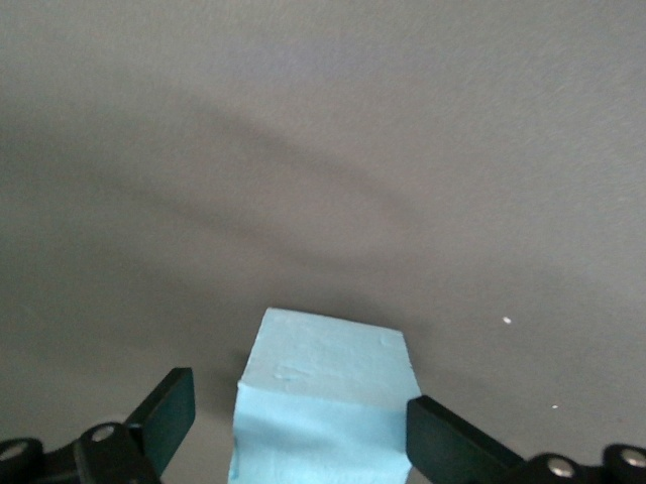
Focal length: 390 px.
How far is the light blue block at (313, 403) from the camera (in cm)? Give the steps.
Actual span ≈ 5.6 cm
Edge pixels: (238, 394), (405, 415)
Span in pixels = sqrt((405 - 238)^2 + (415 - 394)^2) = 168 px
Distance = focal length * actual span / span in pixels = 390 * 5.6 / 168 = 13.0 cm
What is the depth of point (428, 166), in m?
0.16
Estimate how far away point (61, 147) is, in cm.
16.5
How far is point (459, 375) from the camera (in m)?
0.18
